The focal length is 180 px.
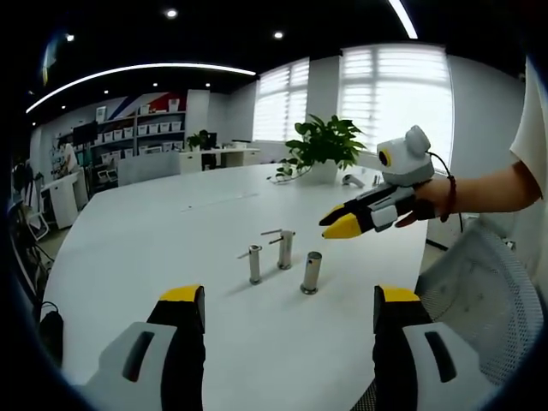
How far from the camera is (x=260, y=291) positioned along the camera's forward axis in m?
0.245

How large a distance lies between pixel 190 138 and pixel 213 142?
62.4cm

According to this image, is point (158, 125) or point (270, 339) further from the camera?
point (158, 125)

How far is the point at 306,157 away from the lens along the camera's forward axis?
2.837 feet

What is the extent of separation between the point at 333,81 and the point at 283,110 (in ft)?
4.347

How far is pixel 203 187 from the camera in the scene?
722mm

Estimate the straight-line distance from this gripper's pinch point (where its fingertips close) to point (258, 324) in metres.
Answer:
0.119

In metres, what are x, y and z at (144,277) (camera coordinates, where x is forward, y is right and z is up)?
(0.220, -0.240, -0.116)

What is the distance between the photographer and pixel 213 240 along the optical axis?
0.361 metres

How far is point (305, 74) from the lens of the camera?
110.75 inches

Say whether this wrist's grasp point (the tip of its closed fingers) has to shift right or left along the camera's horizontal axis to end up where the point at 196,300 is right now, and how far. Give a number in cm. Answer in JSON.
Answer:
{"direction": "left", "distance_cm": 5.2}

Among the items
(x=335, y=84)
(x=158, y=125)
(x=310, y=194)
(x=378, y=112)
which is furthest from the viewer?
(x=158, y=125)

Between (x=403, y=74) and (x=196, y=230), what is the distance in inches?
113.88

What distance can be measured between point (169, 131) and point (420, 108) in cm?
557.5

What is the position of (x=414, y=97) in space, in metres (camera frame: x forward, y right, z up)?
(1.594, 1.685, 1.472)

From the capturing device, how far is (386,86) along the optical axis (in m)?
1.837

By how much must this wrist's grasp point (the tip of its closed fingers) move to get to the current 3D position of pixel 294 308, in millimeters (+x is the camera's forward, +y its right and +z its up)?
(104, 8, -76)

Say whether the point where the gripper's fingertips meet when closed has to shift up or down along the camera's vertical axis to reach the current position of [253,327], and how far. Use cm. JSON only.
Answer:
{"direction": "down", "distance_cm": 8.5}

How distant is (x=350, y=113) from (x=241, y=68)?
2.830 metres

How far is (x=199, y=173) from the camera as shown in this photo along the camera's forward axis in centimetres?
100.7

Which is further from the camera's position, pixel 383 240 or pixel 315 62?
pixel 315 62

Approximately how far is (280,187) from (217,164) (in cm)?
382.8

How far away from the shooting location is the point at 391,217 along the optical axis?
19.8 centimetres

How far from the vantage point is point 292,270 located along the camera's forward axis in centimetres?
29.6

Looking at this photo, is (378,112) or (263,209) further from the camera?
(378,112)

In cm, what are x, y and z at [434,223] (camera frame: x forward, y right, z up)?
(178.6, 192.9, -19.2)

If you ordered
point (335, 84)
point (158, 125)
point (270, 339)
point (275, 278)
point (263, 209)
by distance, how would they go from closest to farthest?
1. point (270, 339)
2. point (275, 278)
3. point (263, 209)
4. point (335, 84)
5. point (158, 125)
